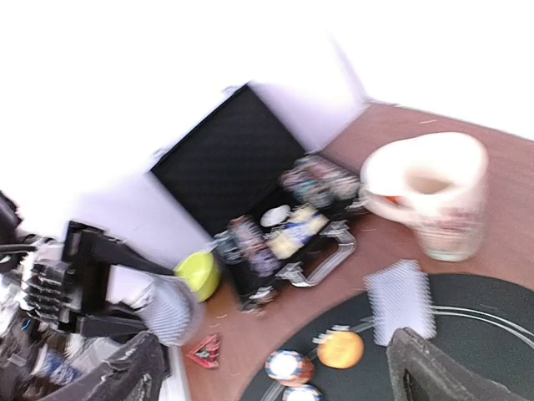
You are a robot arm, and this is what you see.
> As the gripper's camera sees it, which way, up or down, to aim at the orange disc seen at (342, 350)?
down
> How far to the left or right of where the gripper is pointing is the orange disc seen at (342, 350), in millimetres? Just the number. Count right as positive.
+87
> Report the depth value at the orange disc seen at (342, 350). Answer in millimetres. Just the number.
310
